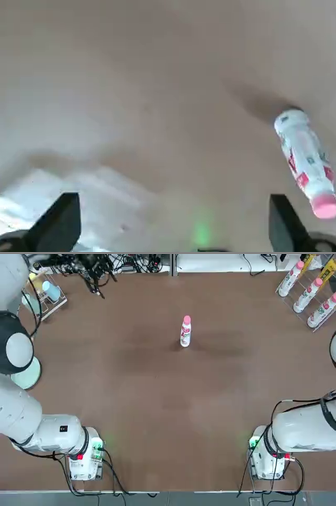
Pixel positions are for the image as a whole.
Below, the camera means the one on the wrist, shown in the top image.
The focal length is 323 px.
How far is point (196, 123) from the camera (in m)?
0.634
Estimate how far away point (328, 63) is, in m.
0.556
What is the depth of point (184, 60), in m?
0.531
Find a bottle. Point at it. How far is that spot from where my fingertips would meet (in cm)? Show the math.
Where the fingertips would meet: at (177, 198), depth ≈ 15.6 cm
Bottle: at (305, 163), depth ≈ 54.0 cm
Forward = object depth - fingertip depth = 54.0 - 15.6 = 38.4 cm
Right of the fingertips ≈ 19.6 cm
Down from the fingertips ≈ 6.6 cm
Straight-line distance = sqrt(forward^2 + right^2 + down^2) = sqrt(38.4^2 + 19.6^2 + 6.6^2) = 43.6 cm
